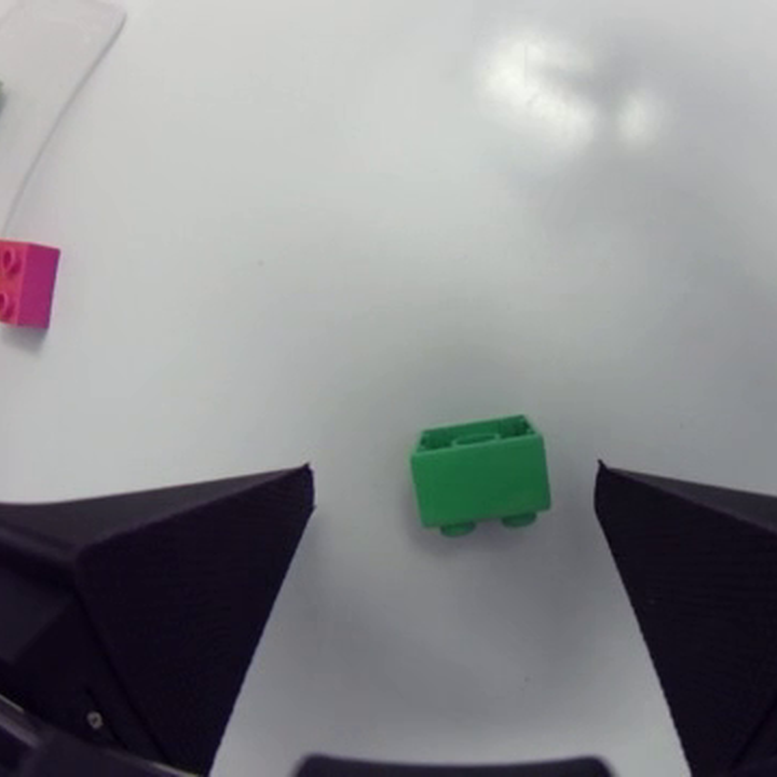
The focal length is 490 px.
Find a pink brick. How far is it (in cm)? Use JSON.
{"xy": [33, 273], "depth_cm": 13.3}
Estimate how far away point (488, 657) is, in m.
0.15
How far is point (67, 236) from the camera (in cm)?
14.5
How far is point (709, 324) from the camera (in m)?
0.14
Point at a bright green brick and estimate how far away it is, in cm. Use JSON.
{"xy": [480, 471], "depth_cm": 12.1}
